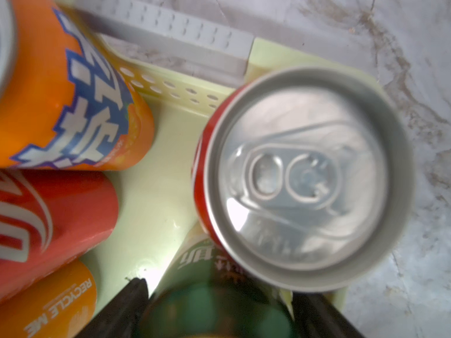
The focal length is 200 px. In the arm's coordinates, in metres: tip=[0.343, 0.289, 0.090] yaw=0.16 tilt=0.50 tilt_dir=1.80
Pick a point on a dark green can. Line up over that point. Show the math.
Dark green can: pixel (217, 317)
Spot straight below the gripper: (224, 242)
Offset right in the image ~ 0.000 m
Offset up in the image ~ 0.011 m (measured in the arm's xy plane; from this camera angle, the point appears below the landing spot)
Image right, in the arm's axes = (cos(yaw), sin(yaw)) = (cos(0.16), sin(0.16)) = (0.987, 0.159)
Image up, in the arm's axes = (-sin(yaw), cos(yaw)) = (-0.159, 0.987)
Move = offset right * image right + offset up * image up = 0.000 * (0.987, 0.159) + 0.011 * (-0.159, 0.987) = (-0.002, 0.011) m
Target = tip + move = (0.343, 0.289) + (-0.002, 0.011) = (0.341, 0.300) m
Length of the move = sqrt((-0.002)**2 + 0.011**2) = 0.011 m
Already lined up (within 0.02 m)? 0.011 < 0.02, so yes
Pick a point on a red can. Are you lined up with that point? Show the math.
Red can: pixel (302, 177)
Spot straight below the gripper: (224, 242)
Offset right in the image ~ 0.022 m
Offset up in the image ~ 0.048 m
Image right, in the arm's axes = (cos(yaw), sin(yaw)) = (cos(0.16), sin(0.16)) = (0.987, 0.159)
Image up, in the arm's axes = (-sin(yaw), cos(yaw)) = (-0.159, 0.987)
Move = offset right * image right + offset up * image up = 0.022 * (0.987, 0.159) + 0.048 * (-0.159, 0.987) = (0.014, 0.051) m
Target = tip + move = (0.343, 0.289) + (0.014, 0.051) = (0.357, 0.340) m
Length of the move = sqrt(0.014**2 + 0.051**2) = 0.053 m
Lined up (within 0.02 m)? 0.053 >= 0.02, so no
